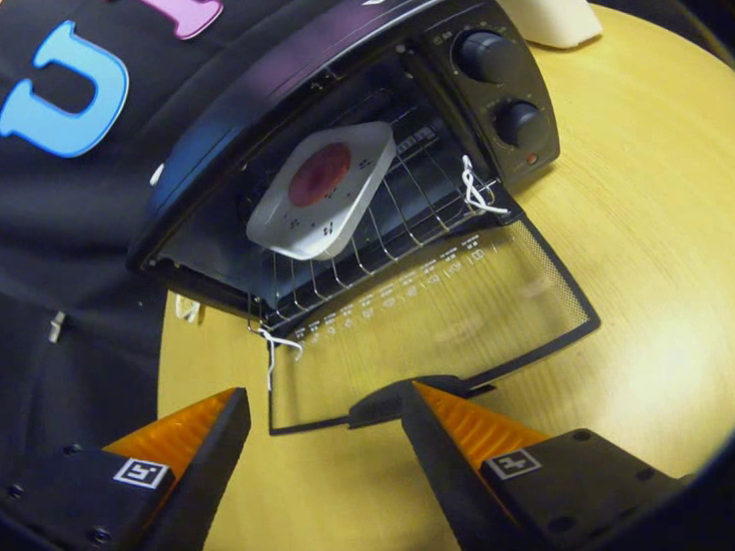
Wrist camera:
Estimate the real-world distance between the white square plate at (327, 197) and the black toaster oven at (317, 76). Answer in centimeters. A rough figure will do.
approx. 15 cm

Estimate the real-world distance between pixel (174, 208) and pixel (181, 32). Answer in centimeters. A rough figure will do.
approx. 58 cm

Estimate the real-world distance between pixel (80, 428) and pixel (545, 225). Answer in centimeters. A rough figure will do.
approx. 103 cm

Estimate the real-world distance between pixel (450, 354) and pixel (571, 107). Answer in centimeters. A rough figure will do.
approx. 31 cm

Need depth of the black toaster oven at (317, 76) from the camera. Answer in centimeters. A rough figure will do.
approx. 13 cm

